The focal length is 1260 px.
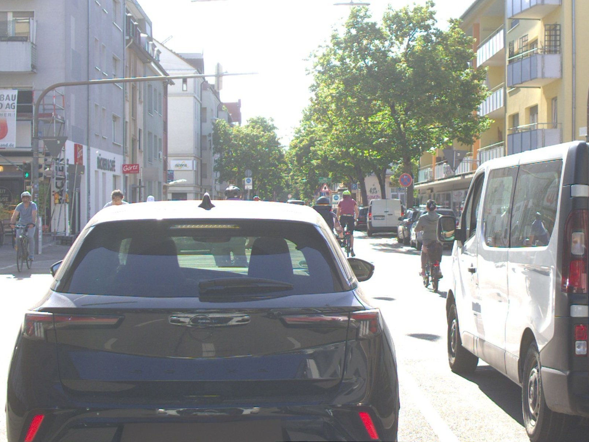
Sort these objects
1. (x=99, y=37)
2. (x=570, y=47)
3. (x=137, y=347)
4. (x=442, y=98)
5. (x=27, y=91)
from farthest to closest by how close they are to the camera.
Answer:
(x=442, y=98) > (x=99, y=37) > (x=570, y=47) > (x=27, y=91) > (x=137, y=347)

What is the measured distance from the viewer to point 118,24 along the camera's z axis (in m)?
57.2

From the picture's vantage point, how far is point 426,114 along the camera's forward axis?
52815mm

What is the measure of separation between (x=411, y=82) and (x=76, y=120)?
1435cm

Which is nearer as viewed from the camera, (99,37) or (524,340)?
(524,340)

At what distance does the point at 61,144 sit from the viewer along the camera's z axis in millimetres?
39816

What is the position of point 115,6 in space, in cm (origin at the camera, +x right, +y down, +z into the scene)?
(-810, -963, 5696)

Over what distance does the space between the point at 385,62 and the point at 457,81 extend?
391cm

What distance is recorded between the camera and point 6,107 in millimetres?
44308

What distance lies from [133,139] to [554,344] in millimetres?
55843

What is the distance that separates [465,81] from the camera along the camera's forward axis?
5355 cm

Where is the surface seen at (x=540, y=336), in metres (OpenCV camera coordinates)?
(1.62, 0.76, 8.33)

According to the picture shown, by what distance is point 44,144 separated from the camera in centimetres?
4553

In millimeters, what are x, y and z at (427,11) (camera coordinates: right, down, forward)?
(5886, -9248, 55997)

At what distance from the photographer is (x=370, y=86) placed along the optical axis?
54923mm

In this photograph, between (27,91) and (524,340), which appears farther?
(27,91)

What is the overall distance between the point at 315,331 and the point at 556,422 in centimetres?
292

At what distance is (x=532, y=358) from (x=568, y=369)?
970 millimetres

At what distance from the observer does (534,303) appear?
8.29m

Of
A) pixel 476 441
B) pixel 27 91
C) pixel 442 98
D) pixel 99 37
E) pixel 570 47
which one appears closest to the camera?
pixel 476 441

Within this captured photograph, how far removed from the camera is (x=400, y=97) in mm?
52822

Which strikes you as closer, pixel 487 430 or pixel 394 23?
pixel 487 430

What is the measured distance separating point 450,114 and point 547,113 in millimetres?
4107
